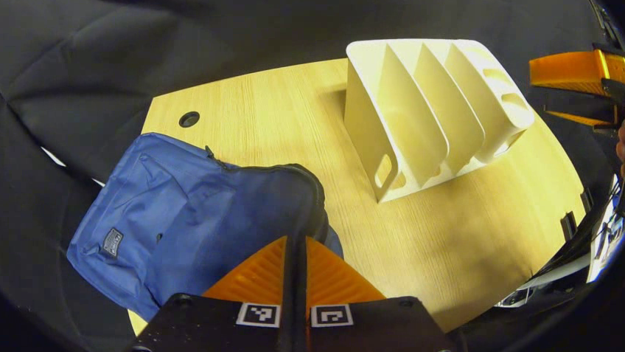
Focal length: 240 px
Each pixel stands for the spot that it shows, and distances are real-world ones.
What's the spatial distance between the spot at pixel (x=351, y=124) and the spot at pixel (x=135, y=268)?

Close to 47.5 cm.

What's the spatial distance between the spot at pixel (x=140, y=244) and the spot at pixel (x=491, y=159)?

Close to 62.8 cm.

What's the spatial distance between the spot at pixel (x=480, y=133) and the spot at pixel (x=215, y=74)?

Close to 63.7 cm.

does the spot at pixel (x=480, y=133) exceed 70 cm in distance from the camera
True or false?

False

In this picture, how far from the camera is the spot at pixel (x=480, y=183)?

Maybe 42.1 cm.

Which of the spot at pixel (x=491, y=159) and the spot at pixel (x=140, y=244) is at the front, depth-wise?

Closer: the spot at pixel (x=140, y=244)

